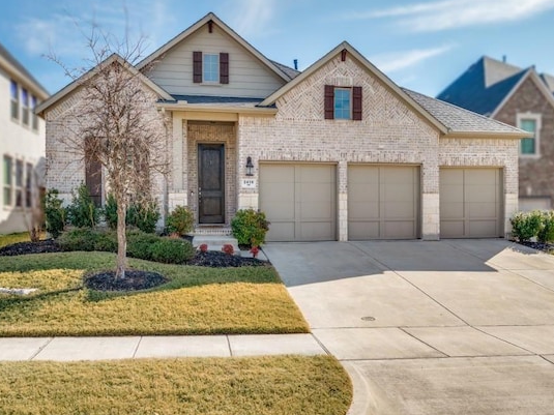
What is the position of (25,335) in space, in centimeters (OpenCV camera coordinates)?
(-349, 178, 572)

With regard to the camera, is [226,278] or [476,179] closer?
[226,278]

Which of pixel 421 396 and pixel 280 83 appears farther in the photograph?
pixel 280 83

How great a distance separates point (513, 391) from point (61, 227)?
39.4 feet

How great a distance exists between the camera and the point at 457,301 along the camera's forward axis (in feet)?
26.6

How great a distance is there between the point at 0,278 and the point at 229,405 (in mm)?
6190

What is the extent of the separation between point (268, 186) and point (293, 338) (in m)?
7.58

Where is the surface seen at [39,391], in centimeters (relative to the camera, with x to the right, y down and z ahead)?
(-228, 176, 397)

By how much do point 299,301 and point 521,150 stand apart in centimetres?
1837

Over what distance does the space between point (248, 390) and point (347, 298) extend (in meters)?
4.24

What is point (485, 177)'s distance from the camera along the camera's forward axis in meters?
14.6

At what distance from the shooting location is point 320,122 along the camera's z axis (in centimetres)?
1315

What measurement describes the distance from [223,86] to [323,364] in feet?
39.0

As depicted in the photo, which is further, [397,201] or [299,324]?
[397,201]

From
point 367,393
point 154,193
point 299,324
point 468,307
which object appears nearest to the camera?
point 367,393

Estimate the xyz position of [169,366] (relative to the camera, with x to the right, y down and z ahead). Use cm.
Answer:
(-121, 178, 465)

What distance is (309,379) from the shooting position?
446 centimetres

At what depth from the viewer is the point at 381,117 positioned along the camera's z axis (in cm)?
1353

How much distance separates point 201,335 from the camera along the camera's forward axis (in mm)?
5925

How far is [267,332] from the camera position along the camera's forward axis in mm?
6118

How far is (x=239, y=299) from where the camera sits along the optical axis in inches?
285

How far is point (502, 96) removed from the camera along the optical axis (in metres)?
21.3

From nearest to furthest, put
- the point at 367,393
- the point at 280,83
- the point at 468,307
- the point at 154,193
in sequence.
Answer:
the point at 367,393 → the point at 468,307 → the point at 154,193 → the point at 280,83
